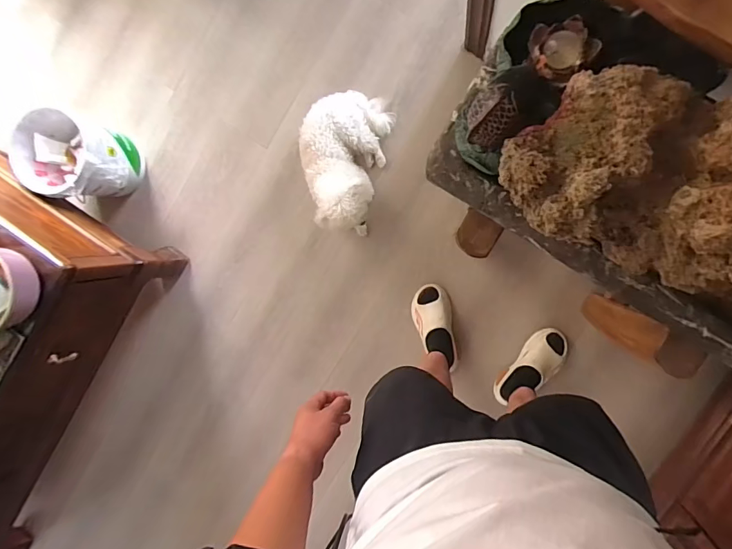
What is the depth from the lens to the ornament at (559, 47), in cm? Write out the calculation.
Edge pixels: (530, 65), (583, 20)
True span across the view: about 9.9 cm
Span in the image = sqrt((583 - 530)^2 + (65 - 20)^2) = 70 px
Focal length: about 430 px
Depth = focal length * true span / span in the image = 430 * 9.9 / 70 = 60.8 cm
